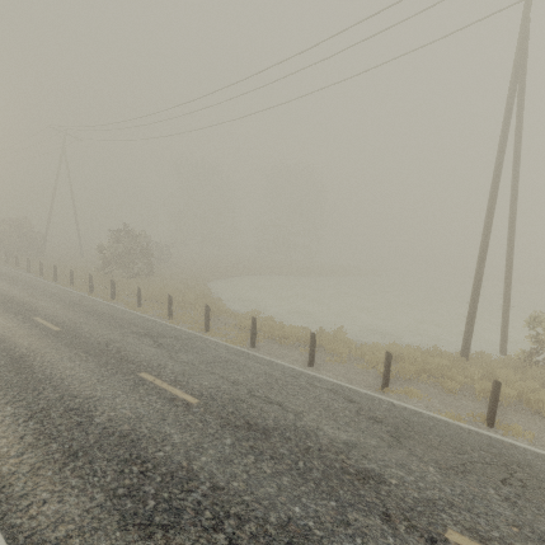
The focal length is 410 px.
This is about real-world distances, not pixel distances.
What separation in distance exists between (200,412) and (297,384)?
2757 millimetres

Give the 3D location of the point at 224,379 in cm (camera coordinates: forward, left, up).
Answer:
(950, 111, -255)

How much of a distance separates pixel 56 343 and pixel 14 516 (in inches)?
301

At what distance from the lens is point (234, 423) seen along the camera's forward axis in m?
7.13

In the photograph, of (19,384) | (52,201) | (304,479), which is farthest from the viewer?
(52,201)

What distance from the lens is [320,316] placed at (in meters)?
21.8

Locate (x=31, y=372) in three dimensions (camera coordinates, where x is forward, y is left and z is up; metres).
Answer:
(9.46, 5.33, -2.31)

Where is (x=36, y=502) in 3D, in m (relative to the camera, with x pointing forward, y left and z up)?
(5.02, 2.90, -2.86)

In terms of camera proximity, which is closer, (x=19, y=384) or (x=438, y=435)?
(x=438, y=435)

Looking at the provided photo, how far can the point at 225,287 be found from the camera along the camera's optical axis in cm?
3147

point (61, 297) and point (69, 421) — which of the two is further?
point (61, 297)

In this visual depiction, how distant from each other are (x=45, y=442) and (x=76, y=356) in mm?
4554

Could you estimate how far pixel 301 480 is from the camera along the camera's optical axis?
5398 millimetres

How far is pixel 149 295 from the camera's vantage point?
2154 centimetres

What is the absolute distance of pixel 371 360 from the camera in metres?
12.2

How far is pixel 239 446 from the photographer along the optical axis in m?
6.33

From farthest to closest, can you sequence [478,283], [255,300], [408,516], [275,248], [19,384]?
[275,248], [255,300], [478,283], [19,384], [408,516]

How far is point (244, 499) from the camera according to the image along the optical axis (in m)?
4.98

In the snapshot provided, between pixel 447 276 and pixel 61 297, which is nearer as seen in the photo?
pixel 61 297

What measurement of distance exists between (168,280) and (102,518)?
23.8 metres

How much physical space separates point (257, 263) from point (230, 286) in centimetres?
2106

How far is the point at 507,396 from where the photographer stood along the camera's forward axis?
30.0ft
